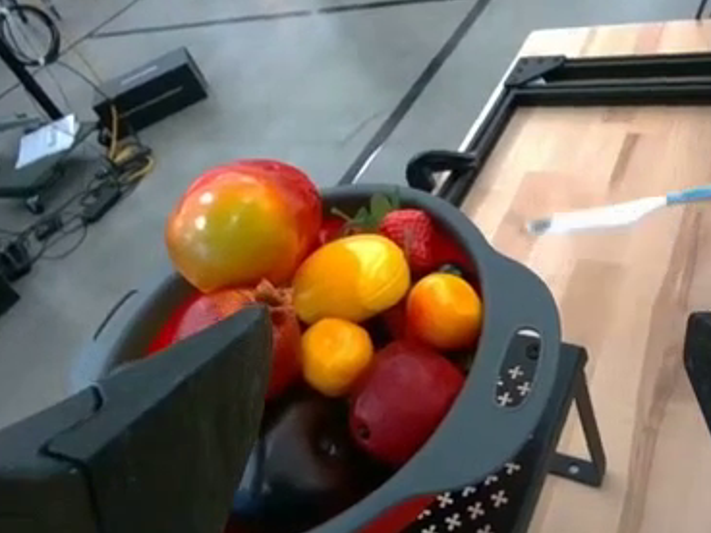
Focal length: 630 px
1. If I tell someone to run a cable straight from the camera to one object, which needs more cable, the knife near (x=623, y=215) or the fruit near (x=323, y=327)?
the knife
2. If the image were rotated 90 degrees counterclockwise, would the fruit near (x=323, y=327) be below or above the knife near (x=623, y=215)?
below
